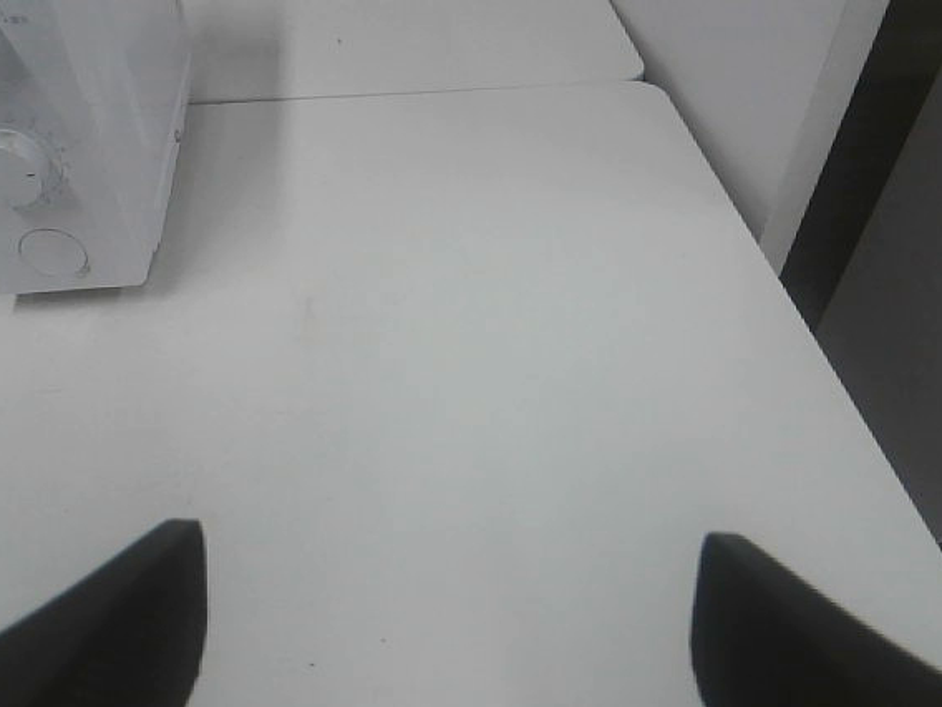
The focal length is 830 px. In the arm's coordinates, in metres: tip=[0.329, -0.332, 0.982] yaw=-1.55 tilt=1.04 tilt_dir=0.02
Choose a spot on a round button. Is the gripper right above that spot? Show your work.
Round button: at (52, 253)
Where the gripper would land: below the image
Offset right in the image: about -0.228 m
Offset up in the image: about 0.306 m
Image right, in the arm's axes = (cos(yaw), sin(yaw)) = (cos(-1.55), sin(-1.55)) = (0.021, -1.000)
Image up, in the arm's axes = (-sin(yaw), cos(yaw)) = (1.000, 0.021)
Move = offset right * image right + offset up * image up = -0.228 * (0.021, -1.000) + 0.306 * (1.000, 0.021) = (0.301, 0.234) m
Target = tip + move = (0.329, -0.332) + (0.301, 0.234) = (0.630, -0.098) m
Distance to move = sqrt(0.301^2 + 0.234^2) = 0.381 m
Lined up (within 0.02 m)? 0.381 >= 0.02, so no
